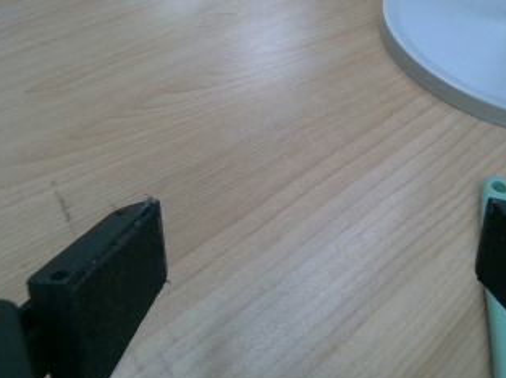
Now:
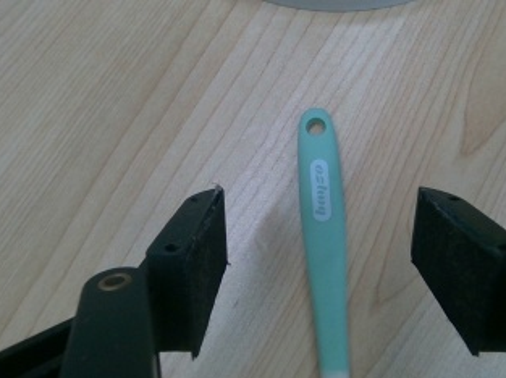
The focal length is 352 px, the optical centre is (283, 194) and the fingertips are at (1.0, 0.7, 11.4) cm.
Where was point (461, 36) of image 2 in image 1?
out of view
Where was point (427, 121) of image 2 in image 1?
out of view
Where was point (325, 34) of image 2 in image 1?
[501, 139]
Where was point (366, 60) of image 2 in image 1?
out of view
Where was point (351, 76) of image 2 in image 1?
out of view
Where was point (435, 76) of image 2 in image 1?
out of view
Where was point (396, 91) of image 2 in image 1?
out of view
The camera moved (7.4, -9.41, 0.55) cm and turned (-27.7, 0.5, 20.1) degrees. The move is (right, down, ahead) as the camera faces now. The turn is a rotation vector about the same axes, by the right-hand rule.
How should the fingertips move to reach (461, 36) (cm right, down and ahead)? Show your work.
In image 1: out of view, so can't triangulate
Depth by eye: about 14.8 cm
Right of the camera = (x - centre x) * depth / focal length = (461 - 283) * 14.8 / 352 = 7.5 cm
Down from the camera = (y - centre y) * depth / focal length = (36 - 194) * 14.8 / 352 = -6.6 cm
From the fingertips = (right, down, depth) - fingertips = (7.5, -6.6, 14.8) - (1.0, 0.7, 11.4) = (6.5, -7.3, 3.4) cm
Would closing now pinch that exact spot? no
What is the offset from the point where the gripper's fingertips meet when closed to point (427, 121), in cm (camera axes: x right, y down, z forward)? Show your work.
In image 1: out of view, so can't triangulate
Depth by eye: about 14.6 cm
Right of the camera = (x - centre x) * depth / focal length = (427 - 283) * 14.6 / 352 = 6.0 cm
Down from the camera = (y - centre y) * depth / focal length = (121 - 194) * 14.6 / 352 = -3.0 cm
From the fingertips = (right, down, depth) - fingertips = (6.0, -3.0, 14.6) - (1.0, 0.7, 11.4) = (5.0, -3.7, 3.2) cm
Would closing now pinch that exact spot? no
